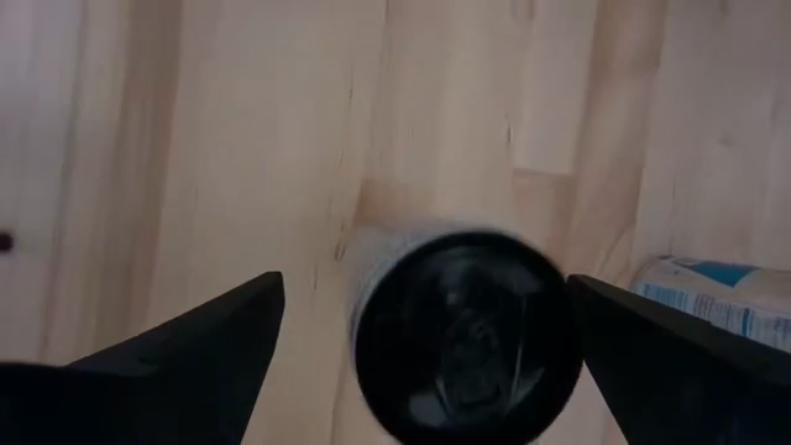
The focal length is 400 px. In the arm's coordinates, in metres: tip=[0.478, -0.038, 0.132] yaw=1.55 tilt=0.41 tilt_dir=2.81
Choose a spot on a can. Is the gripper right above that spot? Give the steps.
Can: pixel (464, 326)
Spot straight below the gripper: (435, 296)
Error right in the picture: about 0.005 m
Error up in the picture: about -0.006 m
Picture right, in the arm's axes = (cos(yaw), sin(yaw)) = (cos(1.55), sin(1.55)) = (0.021, 1.000)
Picture up, in the arm's axes = (-sin(yaw), cos(yaw)) = (-1.000, 0.021)
Move = error right * picture right + error up * picture up = 0.005 * (0.021, 1.000) + (-0.006) * (-1.000, 0.021) = (0.006, 0.005) m
Target = tip + move = (0.478, -0.038) + (0.006, 0.005) = (0.484, -0.033) m
Length of the move = sqrt(0.006^2 + 0.005^2) = 0.008 m
Lined up (within 0.02 m)? 0.008 < 0.02, so yes
